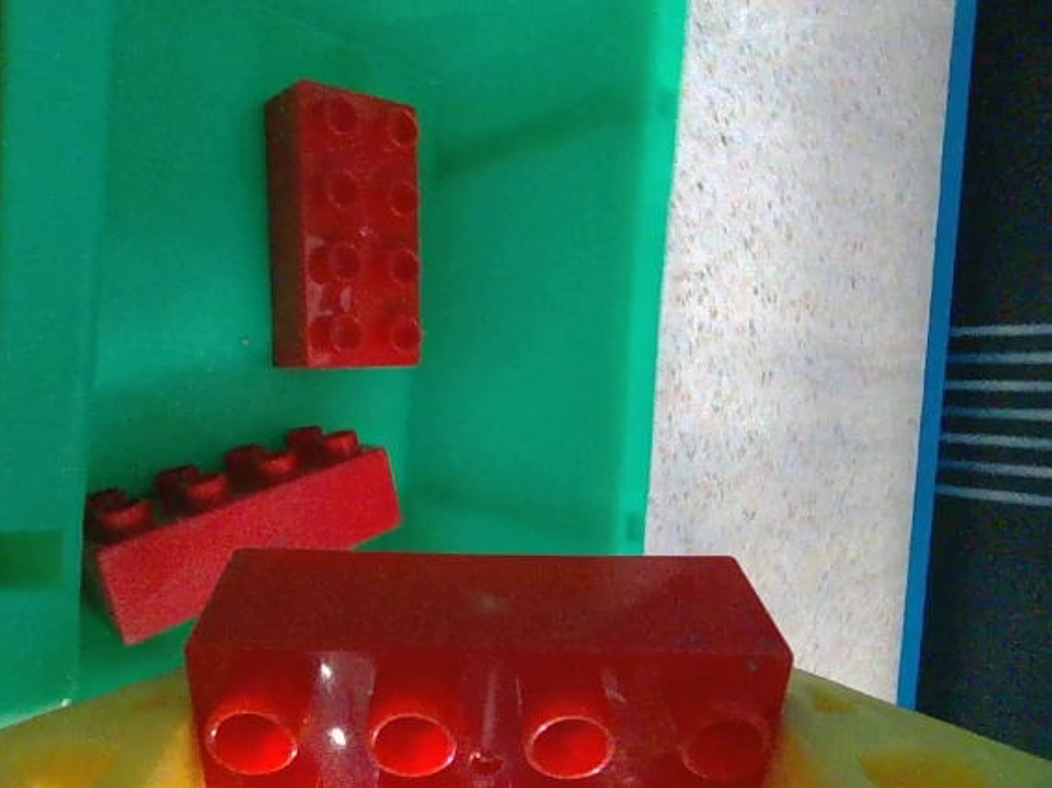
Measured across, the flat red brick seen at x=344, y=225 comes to 3.5 cm.
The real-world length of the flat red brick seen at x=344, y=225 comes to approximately 6.3 cm.
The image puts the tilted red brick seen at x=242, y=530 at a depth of 14.4 cm.
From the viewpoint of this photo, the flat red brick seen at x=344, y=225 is 16.7 cm away.
